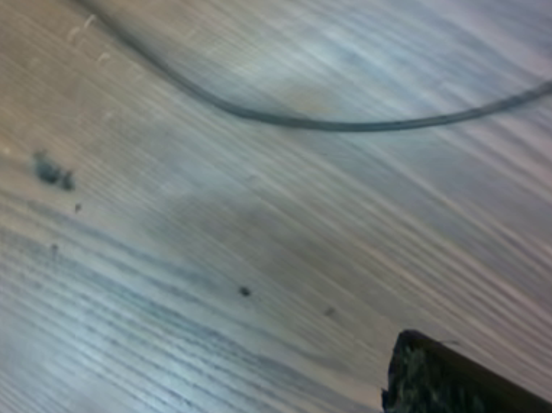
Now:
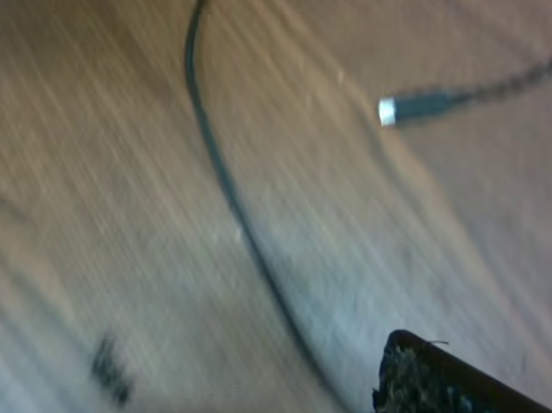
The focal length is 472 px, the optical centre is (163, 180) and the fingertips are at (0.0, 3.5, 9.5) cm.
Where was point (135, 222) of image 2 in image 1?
[16, 55]
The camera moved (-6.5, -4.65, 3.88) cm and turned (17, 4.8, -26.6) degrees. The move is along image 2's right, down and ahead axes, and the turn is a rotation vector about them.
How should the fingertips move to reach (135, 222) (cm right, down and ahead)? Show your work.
Same point in image 1: (16, 55)
Lens distortion: small
Without the rotation = (16, 55) rotated by (-17, -4.8, 26.6) degrees = (20, 132)
Parallax in x = 20 - 135 = -115 px
Pixels from centre = 20 - 163 = -143 px
Depth = (focal length × move right - pixels from centre × move ahead) / parallax = (472 × (-6.5) - (-143) × 3.88) / (-115) = (-3068 - (-554.84)) / (-115) = -2513.16 / (-115) = 21.9 cm
Right of the camera = (x - centre x) × depth / focal length = (135 - 163) × 21.9 / 472 = -1.3 cm
Down from the camera = (y - centre y) × depth / focal length = (222 - 180) × 21.9 / 472 = 1.9 cm
Offset = (right, down, depth) - fingertips = (-1.3, 1.9, 21.9) - (0.0, 3.5, 9.5) = (-1.3, -1.6, 12.4) cm
Would the fingertips close on that exact spot? no
